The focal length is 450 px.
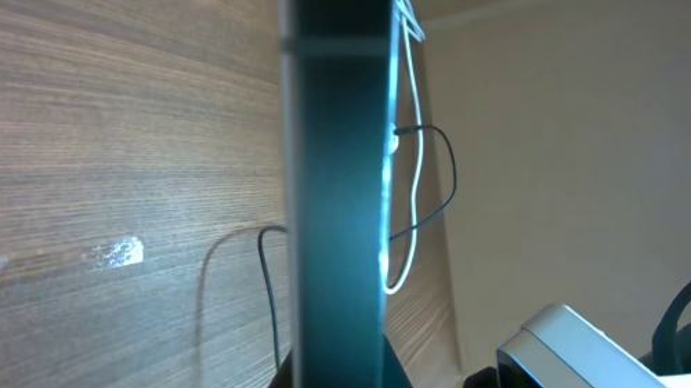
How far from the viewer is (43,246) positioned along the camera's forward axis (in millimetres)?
258

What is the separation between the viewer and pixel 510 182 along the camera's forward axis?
0.88 metres

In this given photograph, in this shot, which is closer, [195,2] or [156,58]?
[156,58]

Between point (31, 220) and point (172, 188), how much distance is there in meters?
0.10

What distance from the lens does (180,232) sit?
347 millimetres

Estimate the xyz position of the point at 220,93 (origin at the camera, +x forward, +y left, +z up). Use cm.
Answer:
(40.5, 11.3, 9.1)

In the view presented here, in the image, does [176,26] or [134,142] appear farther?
[176,26]

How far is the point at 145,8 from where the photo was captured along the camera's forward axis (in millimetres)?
342

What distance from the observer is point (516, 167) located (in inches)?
34.50

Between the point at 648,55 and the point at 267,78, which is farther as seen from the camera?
the point at 648,55

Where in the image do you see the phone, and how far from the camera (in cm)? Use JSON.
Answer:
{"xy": [342, 194], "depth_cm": 5.1}

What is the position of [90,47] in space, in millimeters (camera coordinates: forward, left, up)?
(298, 171, 98)

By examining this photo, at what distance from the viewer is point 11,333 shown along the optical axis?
0.784ft

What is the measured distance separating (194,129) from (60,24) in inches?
4.66

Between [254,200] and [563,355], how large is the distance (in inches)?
13.58

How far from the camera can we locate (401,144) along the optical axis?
78.8 centimetres

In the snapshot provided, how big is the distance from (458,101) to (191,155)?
0.69 metres

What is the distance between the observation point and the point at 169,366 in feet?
1.06
